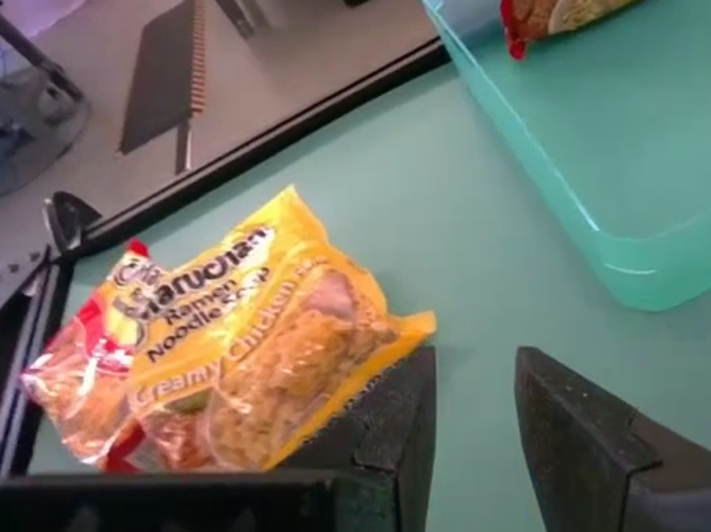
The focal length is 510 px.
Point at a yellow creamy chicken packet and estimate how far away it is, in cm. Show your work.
Position in the image: (229, 346)
Edges: (148, 434), (351, 260)
Span in pixels = √((351 - 148)² + (434 - 260)²) = 267 px
True span ≈ 12.3 cm
Depth = focal length · true span / span in pixels = 510 · 12.3 / 267 = 23.5 cm
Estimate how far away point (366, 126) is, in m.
0.37
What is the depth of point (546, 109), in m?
0.31
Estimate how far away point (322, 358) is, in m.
0.23
